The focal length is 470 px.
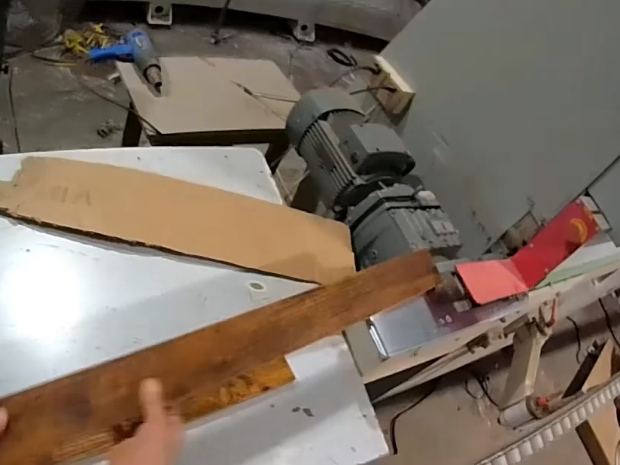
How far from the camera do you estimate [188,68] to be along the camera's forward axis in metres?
1.401

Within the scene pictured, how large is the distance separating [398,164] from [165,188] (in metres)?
0.563

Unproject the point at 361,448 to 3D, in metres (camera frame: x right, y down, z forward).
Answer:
(0.094, 0.354, 0.717)

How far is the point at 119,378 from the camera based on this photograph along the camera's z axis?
461 mm

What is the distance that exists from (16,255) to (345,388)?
595mm

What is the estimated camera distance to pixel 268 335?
58.8 centimetres

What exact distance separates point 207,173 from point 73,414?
0.592m

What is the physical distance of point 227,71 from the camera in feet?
4.791

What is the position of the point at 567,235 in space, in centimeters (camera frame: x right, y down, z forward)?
(53.6, -1.1, 86.4)

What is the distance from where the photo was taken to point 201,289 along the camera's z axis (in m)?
0.766

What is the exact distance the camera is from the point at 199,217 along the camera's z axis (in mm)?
833

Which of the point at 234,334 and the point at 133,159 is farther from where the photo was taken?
the point at 133,159

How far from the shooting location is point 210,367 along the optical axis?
20.86 inches

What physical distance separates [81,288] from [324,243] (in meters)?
0.478

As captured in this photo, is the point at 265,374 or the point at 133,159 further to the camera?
the point at 133,159

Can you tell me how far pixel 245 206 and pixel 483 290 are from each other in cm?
48.9

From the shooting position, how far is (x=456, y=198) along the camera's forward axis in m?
1.210

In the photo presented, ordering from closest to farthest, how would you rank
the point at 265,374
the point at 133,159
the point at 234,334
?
the point at 234,334, the point at 265,374, the point at 133,159

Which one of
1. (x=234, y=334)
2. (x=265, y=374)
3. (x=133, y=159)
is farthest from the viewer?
(x=133, y=159)

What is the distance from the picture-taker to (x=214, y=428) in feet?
2.026

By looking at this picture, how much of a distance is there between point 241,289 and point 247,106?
78.5 cm

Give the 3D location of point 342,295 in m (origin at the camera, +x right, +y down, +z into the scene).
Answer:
(0.048, 0.091, 0.684)
